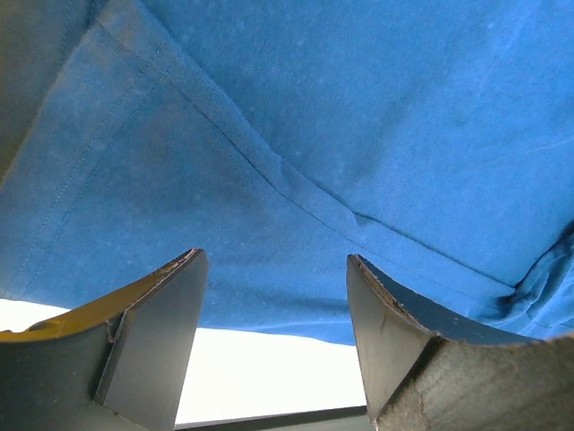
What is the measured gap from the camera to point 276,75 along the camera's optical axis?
0.499 ft

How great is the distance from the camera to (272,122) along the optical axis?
0.535 feet

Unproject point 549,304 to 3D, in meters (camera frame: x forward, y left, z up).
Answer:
(0.348, -0.258, -0.087)

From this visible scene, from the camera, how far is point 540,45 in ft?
0.610

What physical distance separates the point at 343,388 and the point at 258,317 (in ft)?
0.547

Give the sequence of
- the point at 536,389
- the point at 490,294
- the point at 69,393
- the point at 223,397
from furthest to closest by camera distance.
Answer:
the point at 490,294, the point at 223,397, the point at 69,393, the point at 536,389

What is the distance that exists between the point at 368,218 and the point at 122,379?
166 millimetres

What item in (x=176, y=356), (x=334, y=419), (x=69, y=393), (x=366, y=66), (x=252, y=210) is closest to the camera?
(x=69, y=393)

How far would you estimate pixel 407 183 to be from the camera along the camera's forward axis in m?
0.210

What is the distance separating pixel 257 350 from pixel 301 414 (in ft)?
0.409

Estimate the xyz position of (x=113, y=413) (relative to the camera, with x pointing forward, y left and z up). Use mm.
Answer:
(74, 37, -42)

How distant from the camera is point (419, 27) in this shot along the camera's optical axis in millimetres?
160

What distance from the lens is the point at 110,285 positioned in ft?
0.581

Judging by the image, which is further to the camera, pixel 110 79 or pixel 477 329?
pixel 110 79

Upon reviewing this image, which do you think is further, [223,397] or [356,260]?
[223,397]

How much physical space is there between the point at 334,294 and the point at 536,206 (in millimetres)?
166

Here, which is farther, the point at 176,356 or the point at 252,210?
the point at 252,210

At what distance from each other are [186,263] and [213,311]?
0.089 m

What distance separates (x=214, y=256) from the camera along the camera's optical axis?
19.3 centimetres

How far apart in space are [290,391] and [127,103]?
264 mm

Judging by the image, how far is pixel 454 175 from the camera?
21.9cm

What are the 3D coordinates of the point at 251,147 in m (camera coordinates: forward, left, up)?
(0.161, 0.016, 0.030)

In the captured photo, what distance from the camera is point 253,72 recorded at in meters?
0.148
